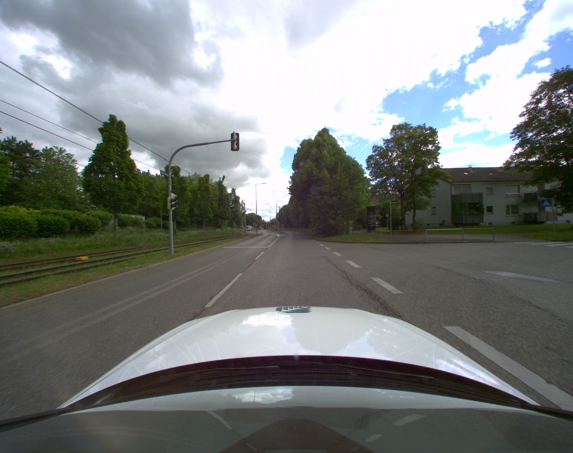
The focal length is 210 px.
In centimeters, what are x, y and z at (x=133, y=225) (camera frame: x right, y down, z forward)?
(-2189, 5, 2994)

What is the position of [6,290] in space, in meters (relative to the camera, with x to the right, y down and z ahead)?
(-7.23, 1.63, 5.45)

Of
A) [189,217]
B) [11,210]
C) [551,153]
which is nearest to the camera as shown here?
[11,210]

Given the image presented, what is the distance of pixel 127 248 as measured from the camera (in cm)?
1847

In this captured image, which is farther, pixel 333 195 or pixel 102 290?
pixel 333 195

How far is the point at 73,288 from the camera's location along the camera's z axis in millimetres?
5174

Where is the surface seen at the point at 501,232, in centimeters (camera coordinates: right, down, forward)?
(2131, 76, 2163)

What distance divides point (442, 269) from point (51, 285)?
445 inches

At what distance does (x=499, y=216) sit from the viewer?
1146 inches

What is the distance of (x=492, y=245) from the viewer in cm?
1357

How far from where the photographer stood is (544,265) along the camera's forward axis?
729cm

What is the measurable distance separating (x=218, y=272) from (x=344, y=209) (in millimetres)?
19188

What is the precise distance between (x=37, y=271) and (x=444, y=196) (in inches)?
1526

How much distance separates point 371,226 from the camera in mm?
34984

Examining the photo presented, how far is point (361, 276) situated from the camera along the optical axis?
6403 mm

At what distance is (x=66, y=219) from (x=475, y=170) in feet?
167

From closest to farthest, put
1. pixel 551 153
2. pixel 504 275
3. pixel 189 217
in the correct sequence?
pixel 504 275 → pixel 551 153 → pixel 189 217

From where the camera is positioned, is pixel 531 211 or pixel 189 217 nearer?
pixel 531 211

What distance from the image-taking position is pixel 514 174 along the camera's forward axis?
28.1m

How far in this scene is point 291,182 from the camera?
30.7 meters

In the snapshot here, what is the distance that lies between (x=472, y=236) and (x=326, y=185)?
1476cm

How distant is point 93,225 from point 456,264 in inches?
1139

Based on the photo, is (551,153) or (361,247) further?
(551,153)
